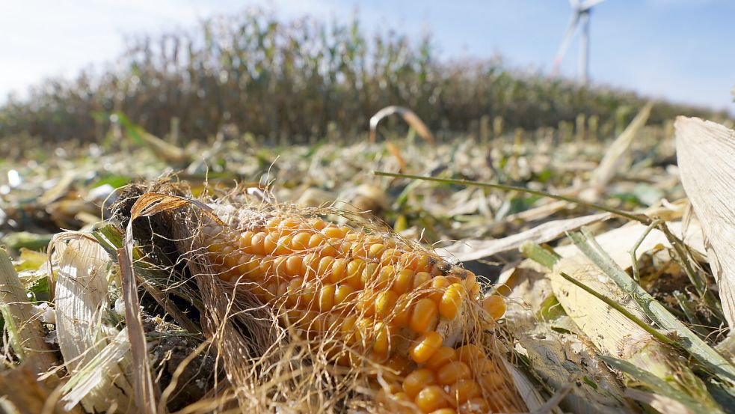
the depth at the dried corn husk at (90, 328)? Roughly 21.3 cm from the viewpoint.
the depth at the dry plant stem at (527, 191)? Roughly 29.1 cm from the viewpoint.
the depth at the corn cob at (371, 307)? Roughly 20.1 cm from the viewpoint.
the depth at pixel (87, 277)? Roughly 23.3 cm from the viewpoint.
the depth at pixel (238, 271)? Roughly 23.0 cm from the viewpoint.
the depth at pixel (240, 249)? Roughly 23.1 cm from the viewpoint.
